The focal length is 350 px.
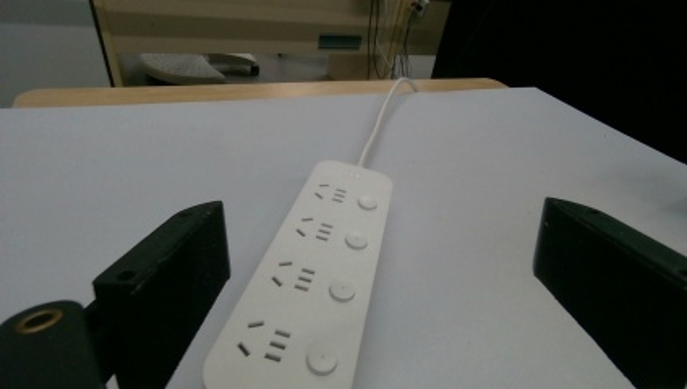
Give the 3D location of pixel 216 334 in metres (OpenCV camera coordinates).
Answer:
(-0.073, 0.080, 0.199)

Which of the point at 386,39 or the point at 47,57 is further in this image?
the point at 386,39

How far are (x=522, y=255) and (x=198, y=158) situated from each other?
301 mm

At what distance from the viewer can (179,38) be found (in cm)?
125.7

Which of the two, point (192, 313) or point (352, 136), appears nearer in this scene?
point (192, 313)

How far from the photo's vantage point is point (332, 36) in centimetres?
148.4

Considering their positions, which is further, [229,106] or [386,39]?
[386,39]

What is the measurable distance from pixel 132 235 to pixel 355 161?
213 millimetres

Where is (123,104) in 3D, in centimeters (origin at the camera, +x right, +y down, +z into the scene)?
(-26.0, -10.7, 41.3)

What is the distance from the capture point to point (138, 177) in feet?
0.968

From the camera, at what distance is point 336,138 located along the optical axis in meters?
0.399

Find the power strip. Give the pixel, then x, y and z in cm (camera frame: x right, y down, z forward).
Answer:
[313, 284], at (-1.7, 5.1, 20.1)

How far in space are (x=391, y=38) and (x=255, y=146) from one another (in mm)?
1408

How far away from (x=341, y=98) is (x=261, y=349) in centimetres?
38.9

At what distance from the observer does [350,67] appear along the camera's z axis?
175.3 centimetres

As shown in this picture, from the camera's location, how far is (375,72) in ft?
5.418

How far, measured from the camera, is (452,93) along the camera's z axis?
1.916 feet

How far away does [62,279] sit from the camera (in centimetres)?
21.0
